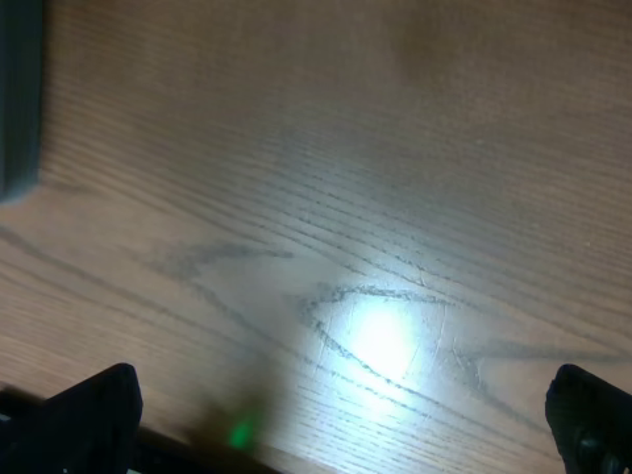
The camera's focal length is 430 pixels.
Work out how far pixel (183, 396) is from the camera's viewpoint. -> 0.345m
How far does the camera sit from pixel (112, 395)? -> 0.088m
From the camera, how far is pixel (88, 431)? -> 0.081m
